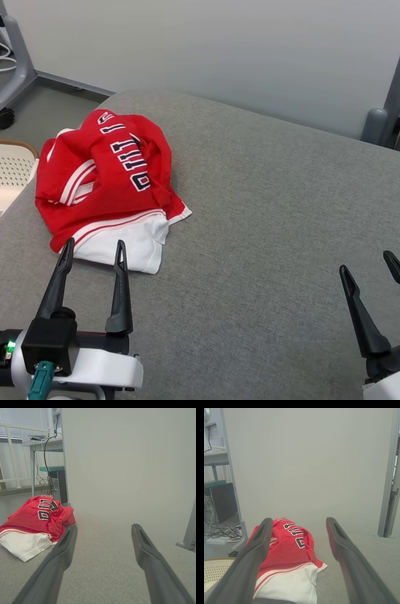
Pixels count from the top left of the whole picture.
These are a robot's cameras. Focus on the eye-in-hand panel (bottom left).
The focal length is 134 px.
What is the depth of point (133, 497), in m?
0.749
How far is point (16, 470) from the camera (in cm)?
226.9
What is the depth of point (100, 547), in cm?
36.1
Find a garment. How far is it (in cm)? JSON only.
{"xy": [34, 525], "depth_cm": 35.6}
